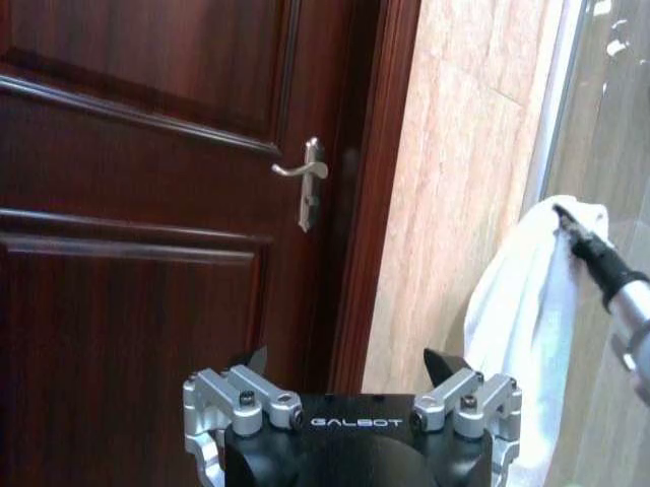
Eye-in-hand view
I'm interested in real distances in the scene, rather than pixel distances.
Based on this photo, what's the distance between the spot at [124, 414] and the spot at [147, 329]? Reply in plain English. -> Approximately 12.9 cm.
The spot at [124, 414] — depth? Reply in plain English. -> Somewhere near 60.6 cm.
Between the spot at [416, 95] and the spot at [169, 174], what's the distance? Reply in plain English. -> They're about 48.9 cm apart.
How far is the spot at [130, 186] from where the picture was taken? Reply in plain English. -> 54.3 cm, roughly.
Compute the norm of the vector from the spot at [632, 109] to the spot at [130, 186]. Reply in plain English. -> Around 105.9 cm, point to point.
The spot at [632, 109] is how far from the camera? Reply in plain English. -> It's about 75.8 cm away.
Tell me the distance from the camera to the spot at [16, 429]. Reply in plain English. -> Approximately 53.2 cm.
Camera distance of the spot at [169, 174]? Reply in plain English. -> Roughly 56.8 cm from the viewpoint.
